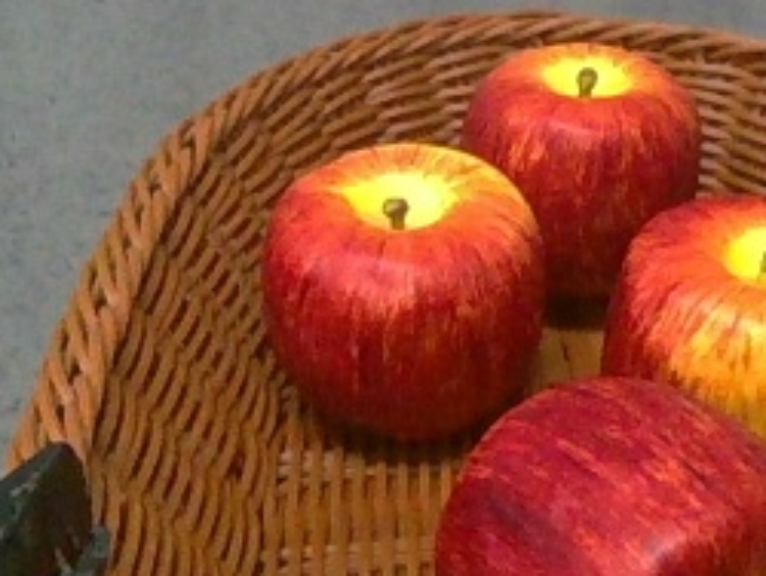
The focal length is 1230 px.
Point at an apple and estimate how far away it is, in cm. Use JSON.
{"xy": [399, 255], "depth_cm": 27.9}
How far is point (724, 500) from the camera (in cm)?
20.3
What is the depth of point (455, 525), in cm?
22.1
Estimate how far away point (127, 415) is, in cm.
25.4
